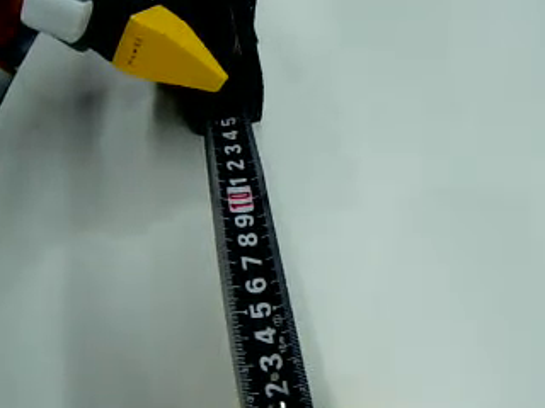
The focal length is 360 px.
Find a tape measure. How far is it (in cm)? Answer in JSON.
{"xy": [276, 400], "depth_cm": 11.1}
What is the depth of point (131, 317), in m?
0.14
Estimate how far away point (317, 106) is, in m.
0.18
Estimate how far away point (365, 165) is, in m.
0.17
